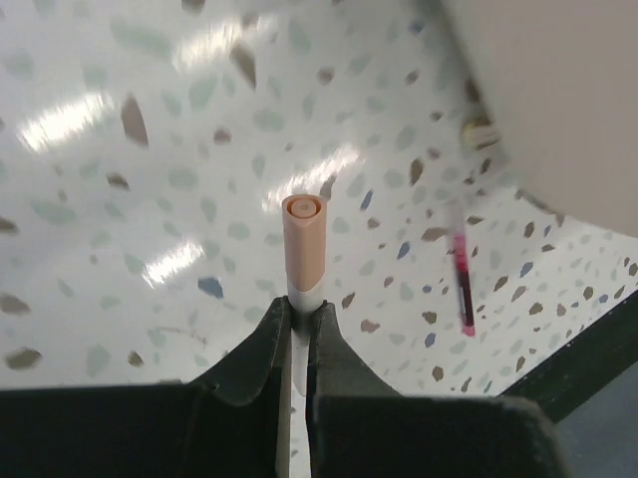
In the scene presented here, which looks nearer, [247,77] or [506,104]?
[506,104]

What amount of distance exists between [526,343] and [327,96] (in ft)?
1.137

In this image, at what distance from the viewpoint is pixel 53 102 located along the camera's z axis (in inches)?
8.13

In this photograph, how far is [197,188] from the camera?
0.815 feet

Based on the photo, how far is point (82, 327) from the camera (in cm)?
25.1

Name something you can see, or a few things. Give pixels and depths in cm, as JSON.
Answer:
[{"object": "orange-capped marker", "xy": [303, 244], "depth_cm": 12.2}]

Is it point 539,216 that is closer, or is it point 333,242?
point 333,242

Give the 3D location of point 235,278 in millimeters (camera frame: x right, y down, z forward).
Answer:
(-64, 26, 278)

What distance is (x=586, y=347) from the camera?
464 millimetres

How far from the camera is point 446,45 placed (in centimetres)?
27.6

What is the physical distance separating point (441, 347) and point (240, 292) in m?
0.209

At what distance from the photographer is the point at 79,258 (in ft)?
0.776

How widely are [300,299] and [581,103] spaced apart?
0.496 ft

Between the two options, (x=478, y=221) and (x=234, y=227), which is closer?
(x=234, y=227)

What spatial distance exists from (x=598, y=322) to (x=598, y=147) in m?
0.377

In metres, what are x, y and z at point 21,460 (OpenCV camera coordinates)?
(-0.023, 0.017, 0.030)

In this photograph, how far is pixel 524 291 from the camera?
1.297 ft

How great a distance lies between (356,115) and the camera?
0.270m
